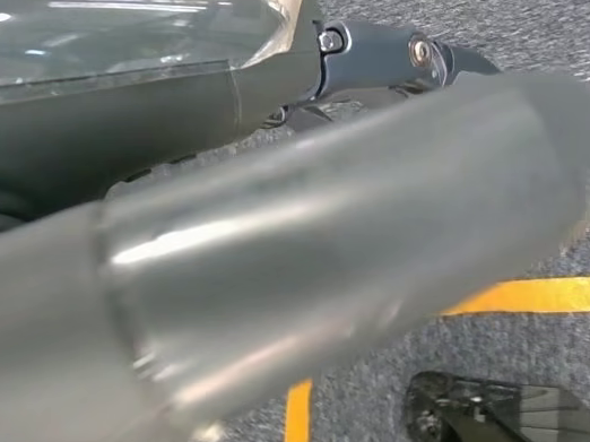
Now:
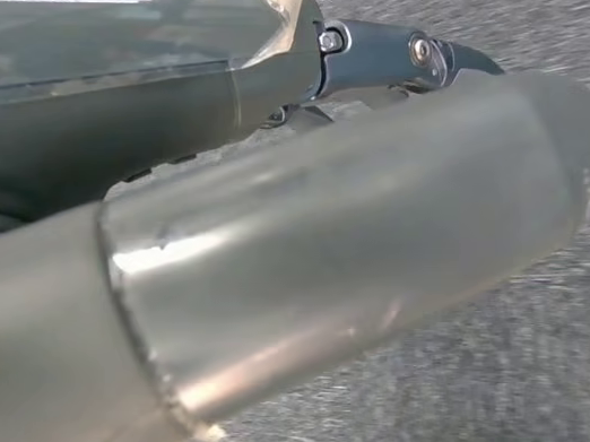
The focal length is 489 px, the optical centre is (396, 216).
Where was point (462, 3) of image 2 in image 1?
out of view
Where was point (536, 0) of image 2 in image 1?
out of view
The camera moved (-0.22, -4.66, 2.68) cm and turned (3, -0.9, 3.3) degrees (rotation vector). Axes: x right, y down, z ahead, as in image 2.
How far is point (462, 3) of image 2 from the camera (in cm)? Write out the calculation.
In image 1: out of view, so can't triangulate
Estimated depth ≈ 31.9 cm
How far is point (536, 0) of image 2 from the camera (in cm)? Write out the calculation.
In image 1: out of view, so can't triangulate
Estimated depth ≈ 29.4 cm
